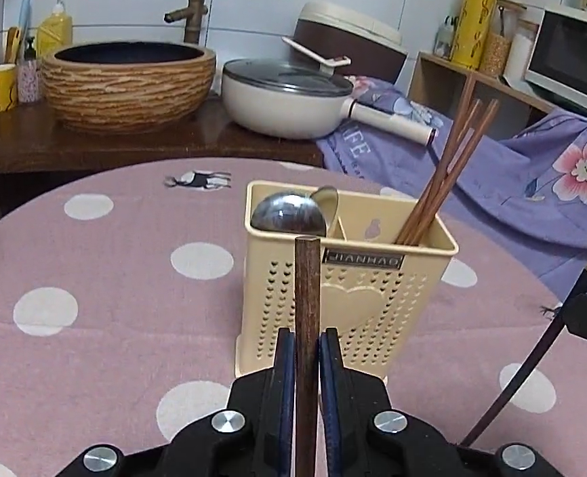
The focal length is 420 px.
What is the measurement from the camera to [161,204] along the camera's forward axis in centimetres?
55.1

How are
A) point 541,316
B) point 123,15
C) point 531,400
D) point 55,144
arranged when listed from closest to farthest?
point 531,400
point 541,316
point 55,144
point 123,15

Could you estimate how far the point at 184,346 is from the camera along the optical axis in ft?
1.166

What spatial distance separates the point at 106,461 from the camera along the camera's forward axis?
0.065 metres

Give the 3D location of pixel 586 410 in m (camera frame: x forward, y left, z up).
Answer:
(0.334, -0.309, -0.185)

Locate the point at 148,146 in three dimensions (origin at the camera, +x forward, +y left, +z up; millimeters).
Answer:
(715, 264, 167)

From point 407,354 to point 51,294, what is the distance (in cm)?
36.2

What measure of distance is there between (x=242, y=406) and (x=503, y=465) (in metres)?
0.057

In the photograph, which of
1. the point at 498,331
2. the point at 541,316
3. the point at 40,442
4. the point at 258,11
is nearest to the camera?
the point at 40,442

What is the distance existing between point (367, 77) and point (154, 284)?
0.806m

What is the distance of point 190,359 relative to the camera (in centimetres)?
34.4

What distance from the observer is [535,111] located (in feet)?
3.118

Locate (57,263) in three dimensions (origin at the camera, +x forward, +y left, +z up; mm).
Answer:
(410, 262, -29)

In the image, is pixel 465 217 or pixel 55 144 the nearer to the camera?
pixel 55 144

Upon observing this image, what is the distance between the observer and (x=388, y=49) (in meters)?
0.975

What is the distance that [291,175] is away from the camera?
696 millimetres

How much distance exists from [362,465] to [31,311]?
1.265 ft

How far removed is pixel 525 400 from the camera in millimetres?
346

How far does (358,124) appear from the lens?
0.845m

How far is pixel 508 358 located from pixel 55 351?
451 mm

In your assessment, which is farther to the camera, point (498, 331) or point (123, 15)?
point (123, 15)

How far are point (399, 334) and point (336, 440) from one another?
244 mm

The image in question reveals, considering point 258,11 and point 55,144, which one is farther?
point 258,11
